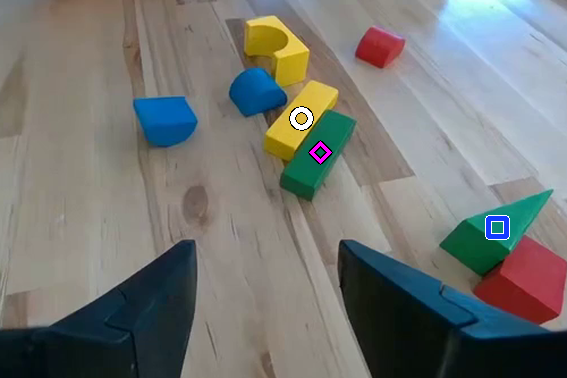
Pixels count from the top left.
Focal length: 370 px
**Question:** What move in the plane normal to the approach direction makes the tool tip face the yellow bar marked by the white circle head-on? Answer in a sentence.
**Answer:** Relative to where the gripper currently aims, the yellow bar marked by the white circle lies 3.6 centimetres right and 1.1 centimetres up.

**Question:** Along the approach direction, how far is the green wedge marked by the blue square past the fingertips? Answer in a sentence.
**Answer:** Depth-wise, along the approach, the green wedge marked by the blue square lies in front of the fingers by 8.1 centimetres.

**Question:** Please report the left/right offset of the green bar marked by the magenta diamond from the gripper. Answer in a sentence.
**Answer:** Lining my fingers up with the green bar marked by the magenta diamond takes a sideways move of 4.5 centimetres right.

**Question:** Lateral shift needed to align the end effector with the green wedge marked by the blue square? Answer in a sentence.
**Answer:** Compared with the fingertips, the green wedge marked by the blue square sits off to the side by 12.9 centimetres right.

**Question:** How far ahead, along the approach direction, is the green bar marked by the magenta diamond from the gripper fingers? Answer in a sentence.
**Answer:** Ignoring sideways offset, the green bar marked by the magenta diamond is ahead of the fingertips along the gripper's pointing direction by 14.6 centimetres.

